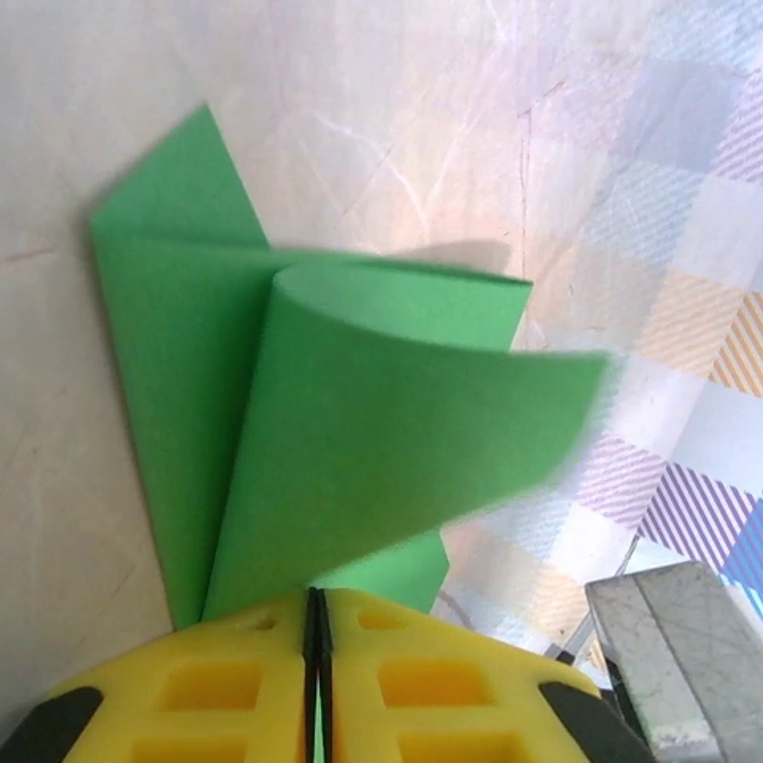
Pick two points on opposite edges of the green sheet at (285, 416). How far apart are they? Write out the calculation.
True span ≈ 5.0 cm
Opposite edges: (175, 623), (370, 259)
Span in pixels = sqrt((370 - 175)^2 + (623 - 259)^2) = 413 px
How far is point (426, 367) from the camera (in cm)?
5.9
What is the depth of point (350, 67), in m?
0.06
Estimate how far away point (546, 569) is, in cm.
27.1
